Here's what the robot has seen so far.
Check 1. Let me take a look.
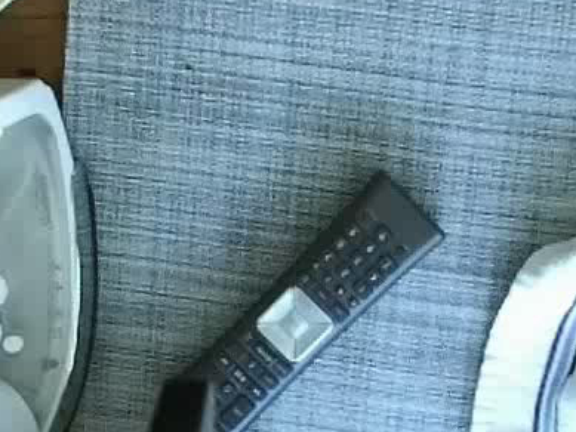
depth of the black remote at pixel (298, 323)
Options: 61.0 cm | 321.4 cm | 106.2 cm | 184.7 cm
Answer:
61.0 cm
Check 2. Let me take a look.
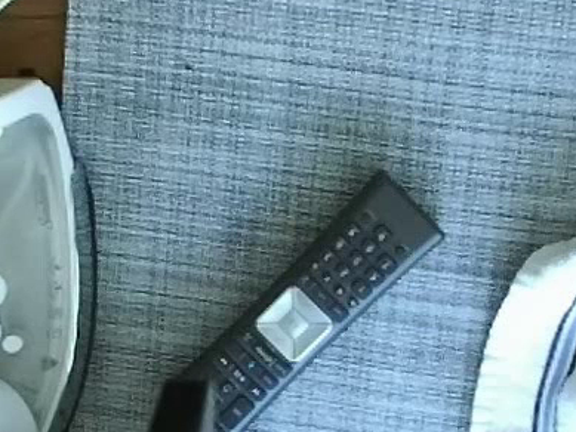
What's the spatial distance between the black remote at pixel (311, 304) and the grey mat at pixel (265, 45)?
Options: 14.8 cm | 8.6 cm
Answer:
14.8 cm
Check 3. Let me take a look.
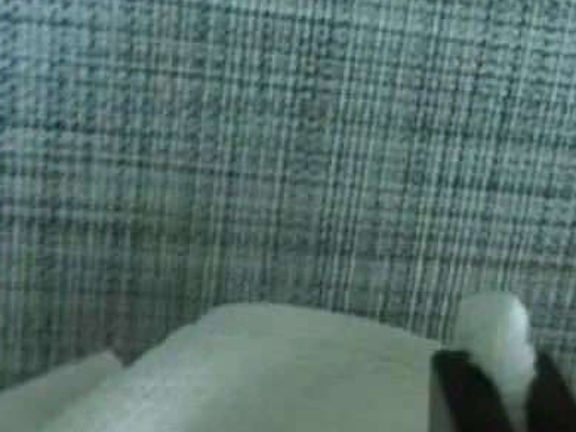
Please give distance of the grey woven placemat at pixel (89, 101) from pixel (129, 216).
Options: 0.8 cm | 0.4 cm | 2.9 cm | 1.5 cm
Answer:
2.9 cm
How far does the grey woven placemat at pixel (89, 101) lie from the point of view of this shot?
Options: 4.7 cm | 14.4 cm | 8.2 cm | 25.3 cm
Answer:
25.3 cm
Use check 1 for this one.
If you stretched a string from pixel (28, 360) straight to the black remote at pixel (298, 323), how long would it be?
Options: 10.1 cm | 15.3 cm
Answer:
15.3 cm
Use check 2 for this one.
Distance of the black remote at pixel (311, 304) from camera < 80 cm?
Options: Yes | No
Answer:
Yes
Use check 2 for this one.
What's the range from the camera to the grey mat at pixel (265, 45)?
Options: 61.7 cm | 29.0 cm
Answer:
61.7 cm
